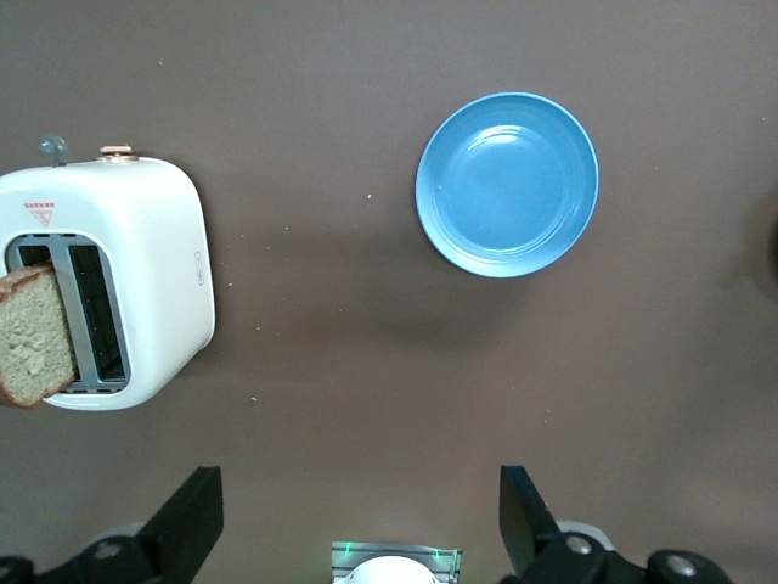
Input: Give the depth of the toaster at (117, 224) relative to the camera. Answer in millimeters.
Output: Approximately 387mm.
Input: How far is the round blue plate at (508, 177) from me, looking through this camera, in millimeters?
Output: Approximately 524mm.
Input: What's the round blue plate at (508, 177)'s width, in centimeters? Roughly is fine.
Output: Approximately 20cm.
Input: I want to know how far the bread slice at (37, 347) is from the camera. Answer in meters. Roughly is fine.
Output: Approximately 0.39m.
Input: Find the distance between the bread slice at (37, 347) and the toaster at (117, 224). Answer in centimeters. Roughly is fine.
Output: Approximately 12cm.
